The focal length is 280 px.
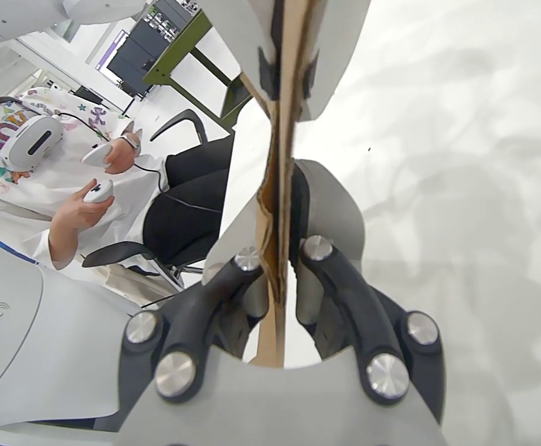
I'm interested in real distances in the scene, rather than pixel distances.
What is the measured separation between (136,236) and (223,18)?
810 mm

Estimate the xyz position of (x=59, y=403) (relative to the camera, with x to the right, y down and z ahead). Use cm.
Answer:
(-27.2, 23.3, 39.9)

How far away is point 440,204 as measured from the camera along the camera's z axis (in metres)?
0.22

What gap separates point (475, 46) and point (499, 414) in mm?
313

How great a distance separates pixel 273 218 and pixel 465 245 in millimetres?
178

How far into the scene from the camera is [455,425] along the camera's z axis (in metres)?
0.17

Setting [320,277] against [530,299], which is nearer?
[320,277]

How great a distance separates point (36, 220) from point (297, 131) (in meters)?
0.73

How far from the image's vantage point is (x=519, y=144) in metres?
0.19

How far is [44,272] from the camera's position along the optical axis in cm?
44.1

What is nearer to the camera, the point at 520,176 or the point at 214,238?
the point at 520,176

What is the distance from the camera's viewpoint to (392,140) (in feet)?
0.93

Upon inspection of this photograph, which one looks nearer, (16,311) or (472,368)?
(472,368)

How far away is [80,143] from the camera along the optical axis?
74.6cm

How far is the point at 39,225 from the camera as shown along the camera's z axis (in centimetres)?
74.6

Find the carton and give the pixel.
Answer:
(286,55)

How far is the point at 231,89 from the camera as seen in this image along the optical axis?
1201 millimetres

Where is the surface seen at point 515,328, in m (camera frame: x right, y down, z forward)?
(0.148, 0.066, 0.160)
